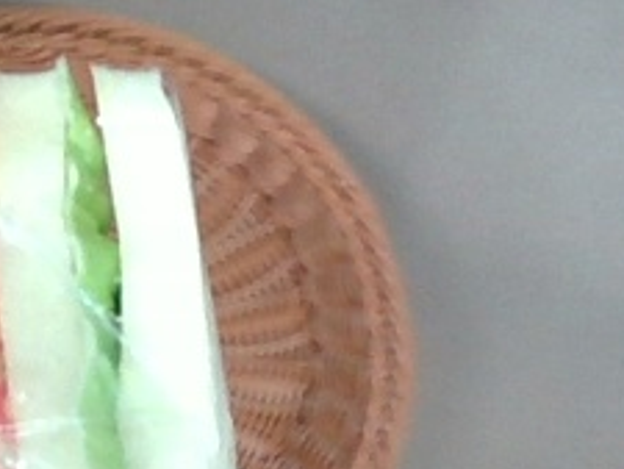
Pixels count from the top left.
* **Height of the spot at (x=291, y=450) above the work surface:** 2 centimetres
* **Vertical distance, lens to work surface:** 47 centimetres
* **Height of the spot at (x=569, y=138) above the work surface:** 0 centimetres
